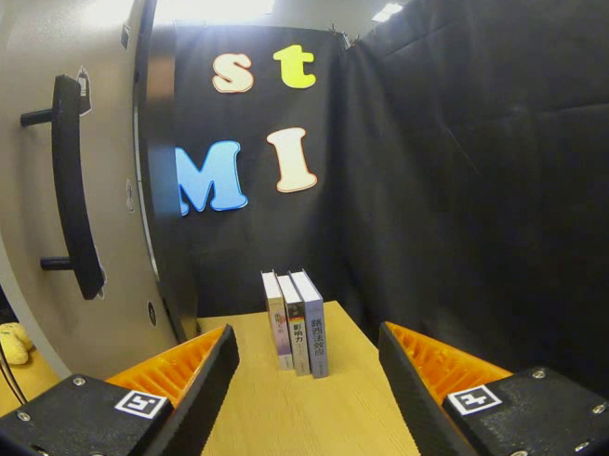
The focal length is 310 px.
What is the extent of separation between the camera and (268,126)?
1.153 meters

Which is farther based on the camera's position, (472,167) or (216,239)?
(216,239)

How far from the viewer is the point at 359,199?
1128mm

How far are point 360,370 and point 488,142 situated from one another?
29.17 inches

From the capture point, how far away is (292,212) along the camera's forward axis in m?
1.169

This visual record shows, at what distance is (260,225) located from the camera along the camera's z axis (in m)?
1.148

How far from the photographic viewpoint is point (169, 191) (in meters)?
0.571

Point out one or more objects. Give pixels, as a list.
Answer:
- wooden table (285,431)

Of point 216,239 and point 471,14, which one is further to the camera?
point 216,239

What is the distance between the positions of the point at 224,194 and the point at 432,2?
3.783 ft

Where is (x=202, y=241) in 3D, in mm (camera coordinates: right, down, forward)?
(-392, 67, 1103)

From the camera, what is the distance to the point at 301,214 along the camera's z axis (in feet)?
3.855

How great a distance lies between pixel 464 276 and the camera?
0.799 metres

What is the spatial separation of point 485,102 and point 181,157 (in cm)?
107.5

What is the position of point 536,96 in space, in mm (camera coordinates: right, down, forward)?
(604, -362, 521)

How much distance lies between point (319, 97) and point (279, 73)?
222 mm

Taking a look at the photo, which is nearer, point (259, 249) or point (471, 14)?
point (471, 14)

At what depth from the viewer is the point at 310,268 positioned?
3.890 feet
